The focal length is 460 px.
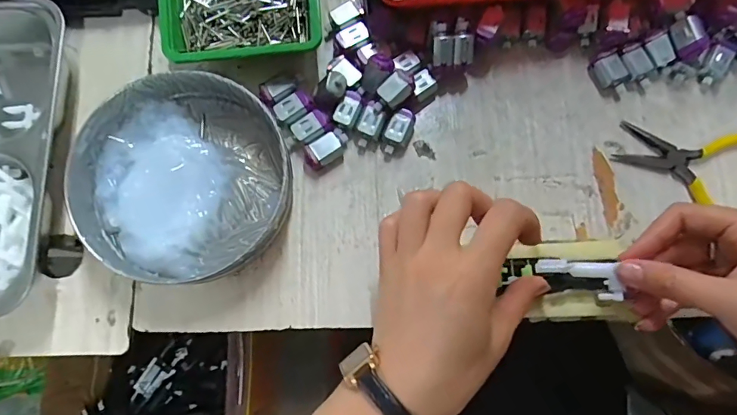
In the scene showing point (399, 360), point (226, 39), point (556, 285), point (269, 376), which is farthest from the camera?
point (269, 376)

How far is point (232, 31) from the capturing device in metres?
0.327

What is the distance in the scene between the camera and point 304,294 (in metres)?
0.319

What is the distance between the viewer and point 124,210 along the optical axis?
1.034 feet

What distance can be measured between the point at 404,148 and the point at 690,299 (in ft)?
0.639

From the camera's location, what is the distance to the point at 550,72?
0.357 metres

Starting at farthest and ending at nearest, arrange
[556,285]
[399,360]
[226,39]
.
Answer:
[226,39] > [556,285] > [399,360]

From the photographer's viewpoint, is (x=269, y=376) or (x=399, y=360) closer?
(x=399, y=360)

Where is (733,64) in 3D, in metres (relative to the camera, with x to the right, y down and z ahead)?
(0.277, -0.109, 0.347)

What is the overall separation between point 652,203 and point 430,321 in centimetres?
21.1

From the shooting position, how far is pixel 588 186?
0.335 meters

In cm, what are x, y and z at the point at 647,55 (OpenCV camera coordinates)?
(20.9, -11.4, 34.2)

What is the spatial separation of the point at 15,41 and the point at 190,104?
14.2 cm

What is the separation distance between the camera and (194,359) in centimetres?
74.6

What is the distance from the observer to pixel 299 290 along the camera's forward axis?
31.9 cm

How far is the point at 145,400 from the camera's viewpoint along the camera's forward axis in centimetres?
70.5

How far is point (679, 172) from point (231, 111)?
33.5 centimetres

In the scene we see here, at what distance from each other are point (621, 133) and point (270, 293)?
0.936 feet

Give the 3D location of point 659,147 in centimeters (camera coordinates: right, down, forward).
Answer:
(21.6, -4.5, 33.9)

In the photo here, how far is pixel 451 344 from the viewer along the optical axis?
8.90 inches

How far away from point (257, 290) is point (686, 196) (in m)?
0.318

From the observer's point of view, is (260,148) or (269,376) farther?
(269,376)

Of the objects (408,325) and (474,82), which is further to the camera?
(474,82)
